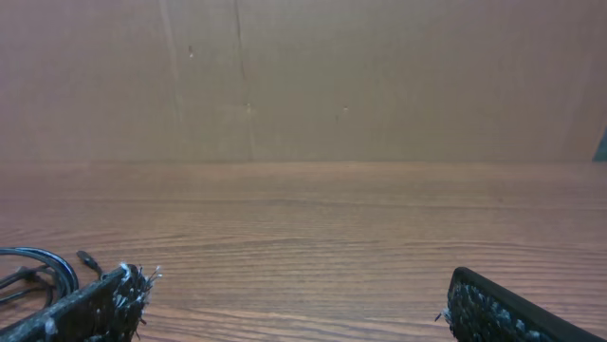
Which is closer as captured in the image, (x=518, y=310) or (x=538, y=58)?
(x=518, y=310)

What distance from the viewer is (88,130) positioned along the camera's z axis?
67.0 centimetres

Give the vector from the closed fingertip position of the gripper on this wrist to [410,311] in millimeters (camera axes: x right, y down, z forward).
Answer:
(107, 104, 204)

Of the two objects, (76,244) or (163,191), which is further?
(163,191)

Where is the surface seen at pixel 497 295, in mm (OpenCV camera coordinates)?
(48, 31, 74)

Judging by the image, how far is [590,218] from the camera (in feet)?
1.371

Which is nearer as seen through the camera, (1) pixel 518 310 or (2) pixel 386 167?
(1) pixel 518 310

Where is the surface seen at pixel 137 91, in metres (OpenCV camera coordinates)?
(-0.332, -0.157, 0.621)

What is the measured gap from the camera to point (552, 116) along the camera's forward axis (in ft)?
1.830

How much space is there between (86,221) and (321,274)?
0.377 m

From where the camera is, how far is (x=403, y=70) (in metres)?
0.553

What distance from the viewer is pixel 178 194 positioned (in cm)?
54.1

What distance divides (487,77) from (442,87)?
0.254 ft

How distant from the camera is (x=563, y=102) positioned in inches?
21.48

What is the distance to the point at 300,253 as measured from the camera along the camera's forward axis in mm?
383

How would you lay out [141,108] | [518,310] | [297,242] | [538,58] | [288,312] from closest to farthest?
[518,310], [288,312], [297,242], [538,58], [141,108]

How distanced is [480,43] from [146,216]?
62.1 cm

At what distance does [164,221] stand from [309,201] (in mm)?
224

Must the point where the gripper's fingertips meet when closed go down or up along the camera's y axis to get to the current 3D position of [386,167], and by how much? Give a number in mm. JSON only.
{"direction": "up", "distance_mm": 38}

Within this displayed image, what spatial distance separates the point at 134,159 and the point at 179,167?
5.02 inches

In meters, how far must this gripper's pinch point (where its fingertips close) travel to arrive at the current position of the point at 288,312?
0.237

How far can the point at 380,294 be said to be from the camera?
0.319 meters

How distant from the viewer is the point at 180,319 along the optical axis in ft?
0.994

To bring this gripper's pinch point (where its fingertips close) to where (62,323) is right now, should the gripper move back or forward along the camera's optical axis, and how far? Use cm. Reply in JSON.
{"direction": "back", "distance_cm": 3.3}

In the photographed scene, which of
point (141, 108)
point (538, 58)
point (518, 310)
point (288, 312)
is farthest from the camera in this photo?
point (141, 108)

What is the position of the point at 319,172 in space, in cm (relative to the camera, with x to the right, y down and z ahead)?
(3.5, 0.6, 59.5)

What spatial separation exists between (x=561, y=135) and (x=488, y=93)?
6.48 inches
